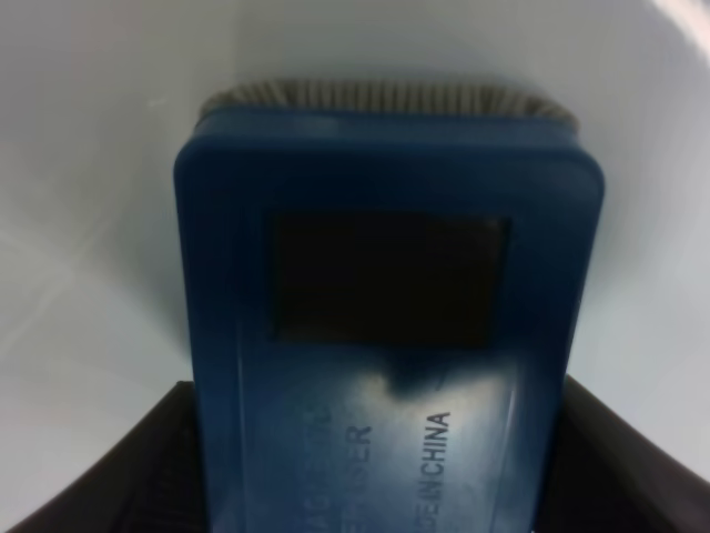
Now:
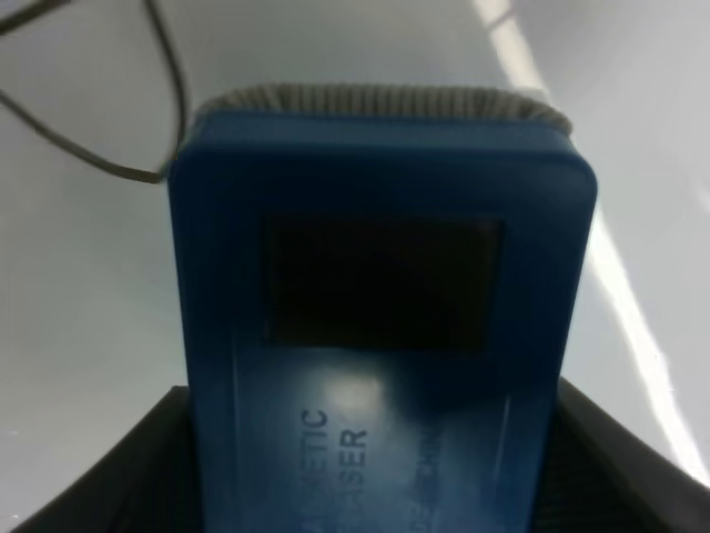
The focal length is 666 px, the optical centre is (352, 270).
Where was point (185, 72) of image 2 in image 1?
out of view
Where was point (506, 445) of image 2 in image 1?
moved
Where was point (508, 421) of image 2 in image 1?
moved
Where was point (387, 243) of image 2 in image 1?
moved
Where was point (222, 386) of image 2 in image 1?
moved
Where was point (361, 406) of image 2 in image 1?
moved
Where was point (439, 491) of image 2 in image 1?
moved
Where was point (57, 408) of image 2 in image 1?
out of view
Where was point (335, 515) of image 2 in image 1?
moved
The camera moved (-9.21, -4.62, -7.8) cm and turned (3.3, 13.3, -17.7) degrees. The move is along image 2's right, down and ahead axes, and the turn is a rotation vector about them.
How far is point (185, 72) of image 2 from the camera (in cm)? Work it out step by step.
Match in image 1: out of view, so can't triangulate
Estimated depth ≈ 15.2 cm
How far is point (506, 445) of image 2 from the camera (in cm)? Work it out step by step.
Match in image 1: it moved, so can't triangulate
Estimated depth ≈ 10.0 cm
